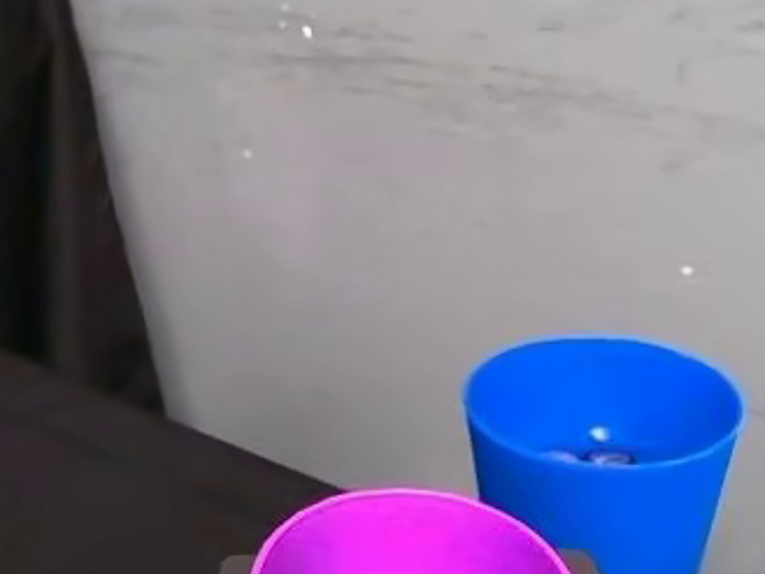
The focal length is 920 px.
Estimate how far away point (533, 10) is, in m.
0.61
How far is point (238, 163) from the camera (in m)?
0.85
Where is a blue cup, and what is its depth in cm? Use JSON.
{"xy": [603, 438], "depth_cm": 24.3}
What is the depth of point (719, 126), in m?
0.56
